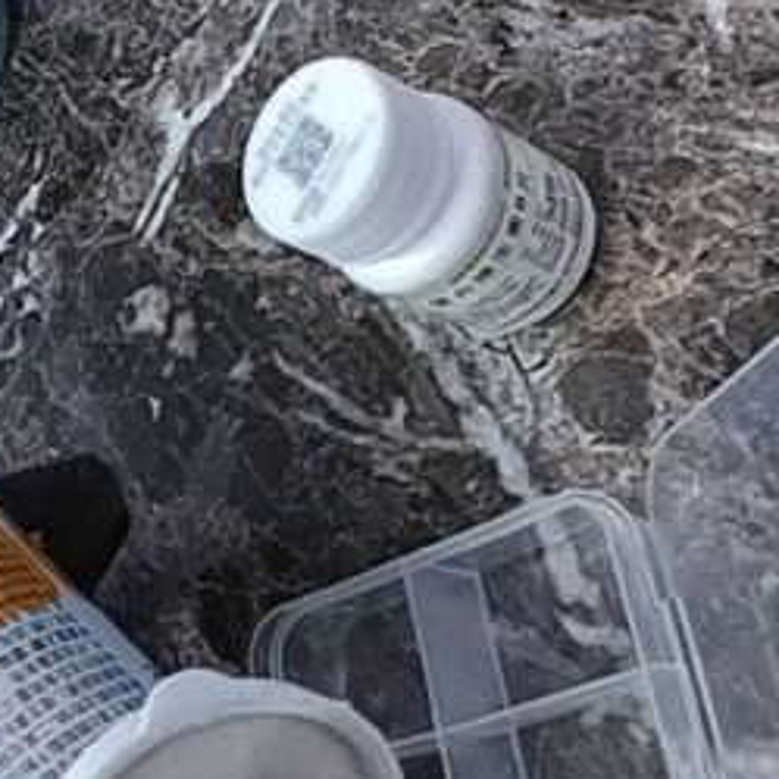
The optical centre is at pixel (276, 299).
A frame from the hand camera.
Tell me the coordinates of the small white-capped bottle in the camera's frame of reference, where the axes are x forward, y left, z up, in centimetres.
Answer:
(13.0, -1.2, 1.5)
